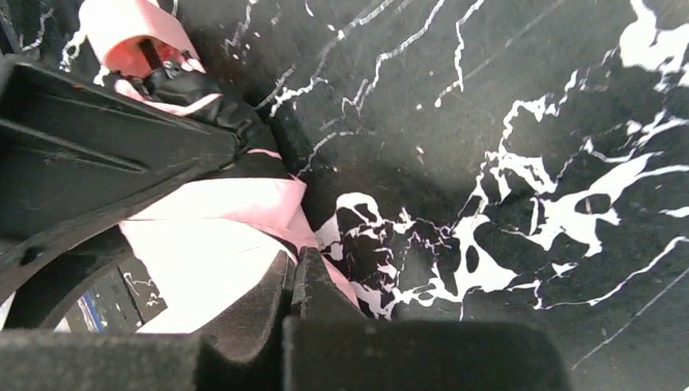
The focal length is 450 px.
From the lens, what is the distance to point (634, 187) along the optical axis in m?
0.130

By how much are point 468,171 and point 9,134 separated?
15.3 centimetres

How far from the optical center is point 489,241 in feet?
0.515

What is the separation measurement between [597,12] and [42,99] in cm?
18.0

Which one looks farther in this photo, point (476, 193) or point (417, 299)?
point (417, 299)

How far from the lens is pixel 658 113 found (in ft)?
0.407

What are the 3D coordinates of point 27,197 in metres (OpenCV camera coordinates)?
(-0.106, 0.001, 0.144)

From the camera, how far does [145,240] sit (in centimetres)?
16.7

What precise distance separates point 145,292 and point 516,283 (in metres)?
0.244

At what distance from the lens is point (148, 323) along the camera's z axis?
29.1cm

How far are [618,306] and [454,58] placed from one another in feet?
0.303

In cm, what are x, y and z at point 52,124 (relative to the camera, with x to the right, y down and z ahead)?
(-10.3, -2.5, 15.3)

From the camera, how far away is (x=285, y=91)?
19.5cm

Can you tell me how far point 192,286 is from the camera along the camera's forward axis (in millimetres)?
168

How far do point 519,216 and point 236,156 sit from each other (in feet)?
0.347

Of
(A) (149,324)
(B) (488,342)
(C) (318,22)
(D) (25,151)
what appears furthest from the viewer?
(A) (149,324)

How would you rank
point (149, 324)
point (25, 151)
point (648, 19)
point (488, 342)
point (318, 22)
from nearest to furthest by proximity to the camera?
point (488, 342)
point (648, 19)
point (25, 151)
point (318, 22)
point (149, 324)

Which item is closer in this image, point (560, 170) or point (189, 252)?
point (560, 170)

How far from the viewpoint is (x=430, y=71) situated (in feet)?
0.515

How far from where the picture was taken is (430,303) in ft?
0.573

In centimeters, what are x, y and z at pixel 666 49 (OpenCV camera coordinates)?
(8.4, -3.8, 12.1)

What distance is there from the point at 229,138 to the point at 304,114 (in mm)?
35

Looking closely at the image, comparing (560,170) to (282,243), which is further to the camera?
(282,243)
